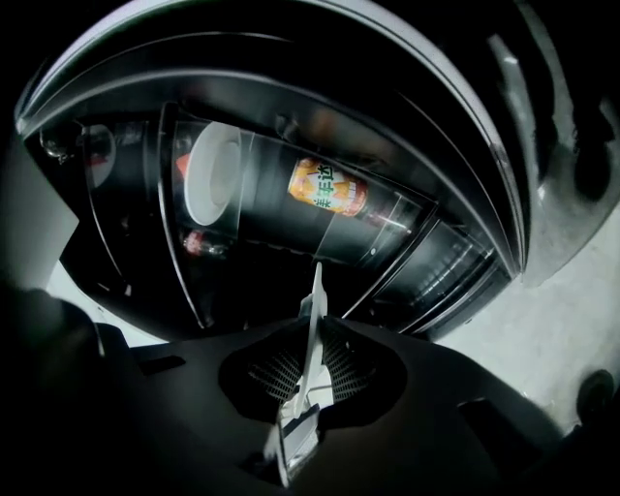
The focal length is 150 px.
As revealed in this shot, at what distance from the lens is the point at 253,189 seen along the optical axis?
12.31 inches

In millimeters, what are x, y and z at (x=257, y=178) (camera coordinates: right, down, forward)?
(-132, -154, 300)

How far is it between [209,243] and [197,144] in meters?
0.235

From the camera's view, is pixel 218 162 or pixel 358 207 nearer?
pixel 218 162

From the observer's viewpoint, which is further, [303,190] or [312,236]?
[312,236]

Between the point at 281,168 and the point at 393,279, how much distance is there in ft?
1.311

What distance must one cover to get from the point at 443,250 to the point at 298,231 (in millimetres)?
399

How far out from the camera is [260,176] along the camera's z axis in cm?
29.9

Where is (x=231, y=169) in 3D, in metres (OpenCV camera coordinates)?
(-0.123, -0.113, 0.181)

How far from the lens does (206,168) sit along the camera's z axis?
126 millimetres

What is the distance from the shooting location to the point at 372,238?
40.7cm

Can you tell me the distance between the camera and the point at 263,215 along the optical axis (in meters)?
0.356

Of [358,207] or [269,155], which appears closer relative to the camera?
[358,207]

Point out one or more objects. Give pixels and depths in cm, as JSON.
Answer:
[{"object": "orange can", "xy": [327, 187], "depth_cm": 18.0}, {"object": "white dish", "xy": [211, 174], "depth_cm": 13.7}]

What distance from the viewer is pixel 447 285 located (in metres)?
0.343

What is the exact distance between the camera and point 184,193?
115 millimetres

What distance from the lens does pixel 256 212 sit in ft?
1.145

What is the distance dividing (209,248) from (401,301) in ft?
1.870
